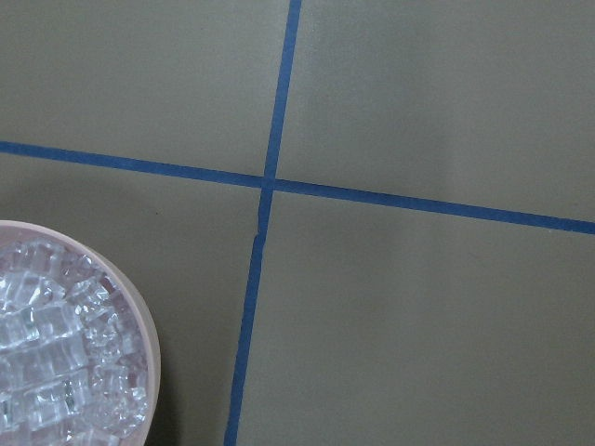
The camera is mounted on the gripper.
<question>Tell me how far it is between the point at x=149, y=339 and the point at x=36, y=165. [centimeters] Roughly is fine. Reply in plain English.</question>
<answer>The direct distance between the point at x=149, y=339 and the point at x=36, y=165 works out to 20 centimeters.</answer>
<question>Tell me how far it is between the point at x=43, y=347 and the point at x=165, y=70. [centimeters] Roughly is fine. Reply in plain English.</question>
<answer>The direct distance between the point at x=43, y=347 and the point at x=165, y=70 works out to 24 centimeters.</answer>
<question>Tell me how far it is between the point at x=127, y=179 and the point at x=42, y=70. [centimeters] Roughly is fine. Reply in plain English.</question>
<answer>The direct distance between the point at x=127, y=179 and the point at x=42, y=70 works out to 12 centimeters.</answer>
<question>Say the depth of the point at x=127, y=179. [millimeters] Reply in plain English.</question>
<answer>From the lens, the point at x=127, y=179 is about 365 millimeters away.</answer>
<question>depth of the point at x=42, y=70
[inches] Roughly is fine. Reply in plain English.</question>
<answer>Seen from the camera, the point at x=42, y=70 lies at a depth of 15 inches.</answer>
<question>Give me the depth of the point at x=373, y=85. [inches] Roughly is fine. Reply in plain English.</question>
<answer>The distance from the camera to the point at x=373, y=85 is 15 inches.</answer>
